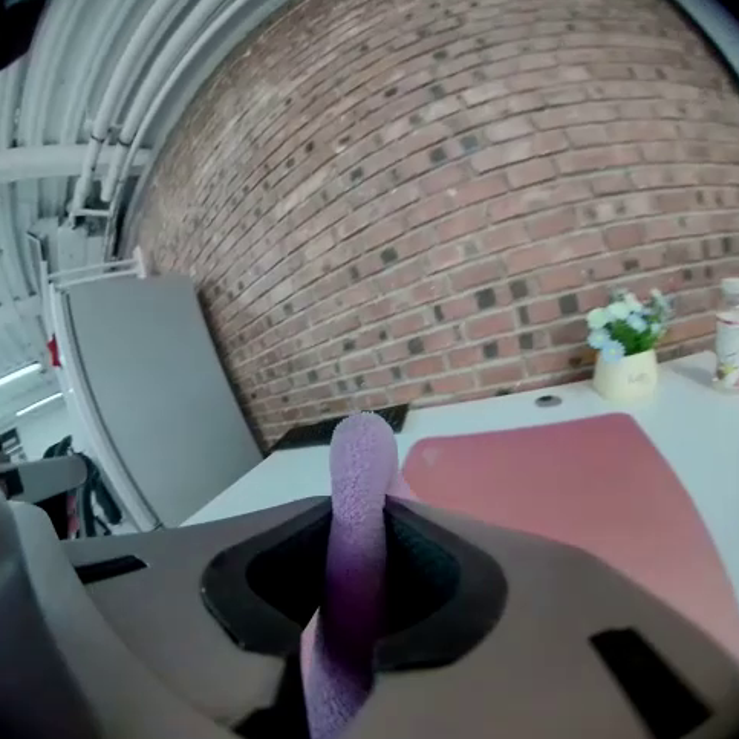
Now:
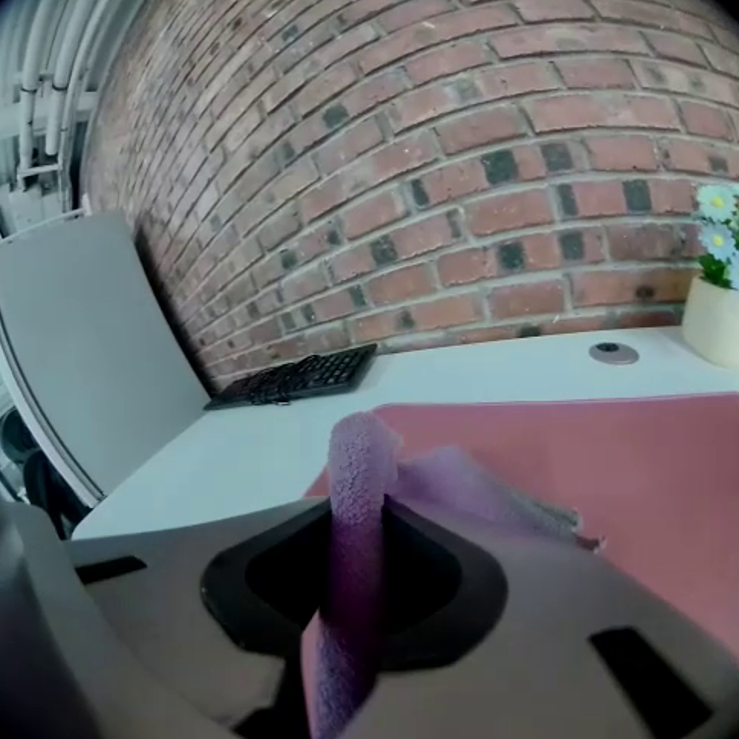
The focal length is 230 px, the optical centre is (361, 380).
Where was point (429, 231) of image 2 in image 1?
[443, 336]
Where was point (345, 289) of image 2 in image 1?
[387, 368]
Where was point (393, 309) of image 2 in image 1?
[420, 381]
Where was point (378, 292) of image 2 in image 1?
[410, 371]
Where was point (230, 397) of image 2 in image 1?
[297, 439]
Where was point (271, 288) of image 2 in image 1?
[331, 362]
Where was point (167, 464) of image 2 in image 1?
[258, 486]
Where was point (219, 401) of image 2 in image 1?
[286, 442]
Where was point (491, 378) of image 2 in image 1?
[481, 420]
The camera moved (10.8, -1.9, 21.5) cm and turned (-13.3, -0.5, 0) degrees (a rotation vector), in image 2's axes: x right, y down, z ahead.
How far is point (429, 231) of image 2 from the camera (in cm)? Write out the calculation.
In image 1: (443, 336)
Lens distortion: too large to triangulate
Estimated depth ≈ 28.5 cm
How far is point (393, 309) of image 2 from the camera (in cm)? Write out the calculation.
In image 1: (420, 381)
Lens distortion: small
With the camera's turn undone = (420, 381) rotated by (13.3, 0.5, 0) degrees = (424, 327)
Disparity in x = 424 - 393 = 31 px
Pixels from centre = 424 - 361 = 63 px
Depth = (focal length · move right - pixels from centre · move ahead) / disparity = (230 · 10.8 - 63 · 21.5) / 31 = (2484 - 1354.5) / 31 = 1129.5 / 31 = 36.4 cm
